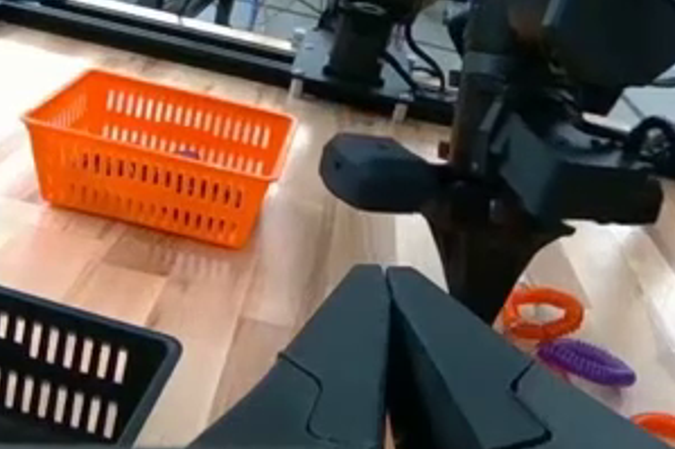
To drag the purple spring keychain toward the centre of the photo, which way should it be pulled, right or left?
left
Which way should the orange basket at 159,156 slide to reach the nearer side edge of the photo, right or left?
left
